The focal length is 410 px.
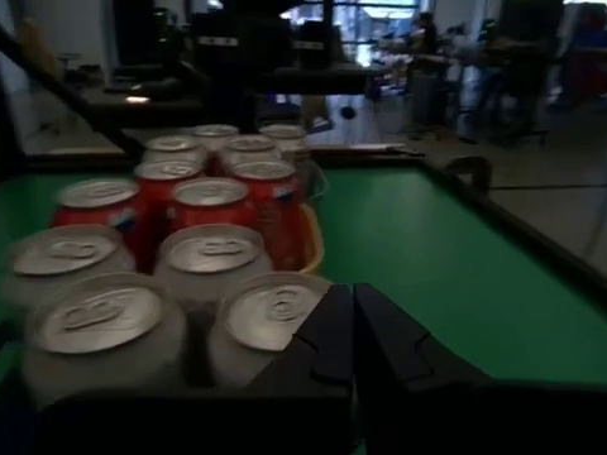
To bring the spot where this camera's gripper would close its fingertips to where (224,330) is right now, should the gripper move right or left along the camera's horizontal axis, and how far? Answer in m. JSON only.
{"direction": "left", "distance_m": 0.043}

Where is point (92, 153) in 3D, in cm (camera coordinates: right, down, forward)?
(-38.8, -13.6, 75.2)

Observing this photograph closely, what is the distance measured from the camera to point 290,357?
0.216 feet

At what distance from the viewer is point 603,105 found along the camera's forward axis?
4784mm

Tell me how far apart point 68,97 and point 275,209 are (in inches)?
20.02

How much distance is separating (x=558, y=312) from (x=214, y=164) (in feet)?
1.17

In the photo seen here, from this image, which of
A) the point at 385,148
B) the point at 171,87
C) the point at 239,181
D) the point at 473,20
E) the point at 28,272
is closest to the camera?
the point at 28,272

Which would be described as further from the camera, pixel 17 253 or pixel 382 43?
pixel 382 43

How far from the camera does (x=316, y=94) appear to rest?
1089mm

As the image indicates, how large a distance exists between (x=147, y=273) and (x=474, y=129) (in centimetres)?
490.5

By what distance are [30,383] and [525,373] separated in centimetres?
32.3

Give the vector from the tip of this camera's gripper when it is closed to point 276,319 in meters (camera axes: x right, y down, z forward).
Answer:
(-0.022, 0.020, 0.069)

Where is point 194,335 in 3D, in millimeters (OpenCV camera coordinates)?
(-54, 53, 201)

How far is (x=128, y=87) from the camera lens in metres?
1.12

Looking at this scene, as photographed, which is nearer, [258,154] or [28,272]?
[28,272]

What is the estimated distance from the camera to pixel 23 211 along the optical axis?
54.7 cm

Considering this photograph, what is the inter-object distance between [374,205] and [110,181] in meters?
0.39

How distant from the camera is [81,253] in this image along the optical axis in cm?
21.9

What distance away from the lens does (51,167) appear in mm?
702

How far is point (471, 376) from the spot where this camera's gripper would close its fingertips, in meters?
0.05

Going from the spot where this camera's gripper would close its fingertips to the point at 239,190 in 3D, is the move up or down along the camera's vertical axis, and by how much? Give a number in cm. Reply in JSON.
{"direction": "up", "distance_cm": 4.7}

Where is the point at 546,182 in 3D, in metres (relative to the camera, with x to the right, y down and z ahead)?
(1.987, -0.367, 3.356)

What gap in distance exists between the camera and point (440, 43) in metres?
4.88

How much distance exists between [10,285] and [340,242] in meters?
0.36

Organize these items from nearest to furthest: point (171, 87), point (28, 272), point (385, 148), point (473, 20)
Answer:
point (28, 272)
point (385, 148)
point (171, 87)
point (473, 20)

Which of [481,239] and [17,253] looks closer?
[17,253]

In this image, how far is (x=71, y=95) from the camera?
2.126 ft
